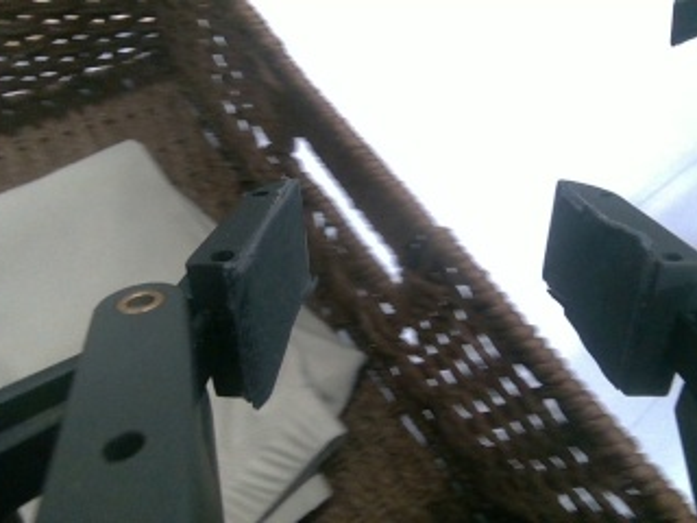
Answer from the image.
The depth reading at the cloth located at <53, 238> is 22.8 cm.
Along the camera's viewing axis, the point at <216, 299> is 8.1 cm out.
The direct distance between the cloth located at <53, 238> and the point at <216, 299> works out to 18.6 cm.
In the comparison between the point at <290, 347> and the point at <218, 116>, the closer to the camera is the point at <290, 347>.
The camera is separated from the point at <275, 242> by 9.6 cm.
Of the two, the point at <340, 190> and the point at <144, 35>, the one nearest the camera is the point at <340, 190>.
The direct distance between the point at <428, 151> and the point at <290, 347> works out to 16.7 cm.
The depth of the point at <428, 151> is 31.4 cm.
